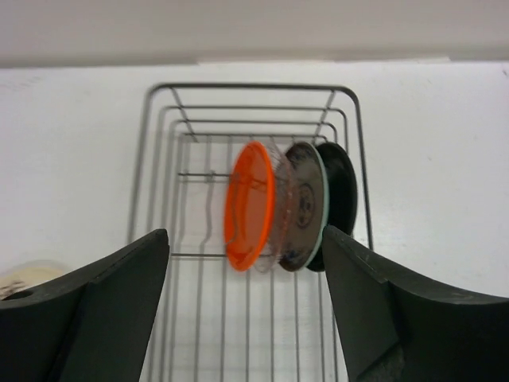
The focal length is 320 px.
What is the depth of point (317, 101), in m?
0.491
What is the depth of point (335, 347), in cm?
39.7
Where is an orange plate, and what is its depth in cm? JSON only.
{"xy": [251, 189], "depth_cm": 37.5}
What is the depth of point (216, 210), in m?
0.441
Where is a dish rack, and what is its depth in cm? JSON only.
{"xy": [228, 325], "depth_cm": 40.3}
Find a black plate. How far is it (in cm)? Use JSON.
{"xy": [342, 181], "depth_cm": 31.3}
